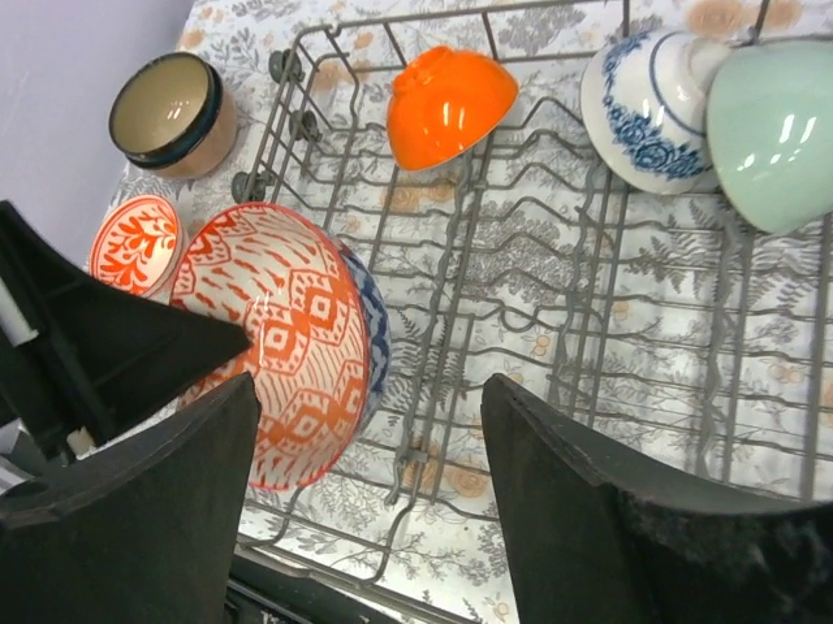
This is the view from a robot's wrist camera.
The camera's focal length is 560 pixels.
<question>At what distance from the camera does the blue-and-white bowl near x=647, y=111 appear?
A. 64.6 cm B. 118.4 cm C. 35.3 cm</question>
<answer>C</answer>
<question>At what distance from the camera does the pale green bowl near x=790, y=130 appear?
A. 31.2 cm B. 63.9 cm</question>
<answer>A</answer>
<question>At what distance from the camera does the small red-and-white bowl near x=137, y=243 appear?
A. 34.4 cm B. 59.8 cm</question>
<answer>B</answer>
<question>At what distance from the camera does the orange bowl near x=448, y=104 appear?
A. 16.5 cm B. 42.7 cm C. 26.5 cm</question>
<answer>B</answer>
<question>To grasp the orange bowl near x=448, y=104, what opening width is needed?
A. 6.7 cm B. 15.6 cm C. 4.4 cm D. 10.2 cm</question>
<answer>D</answer>
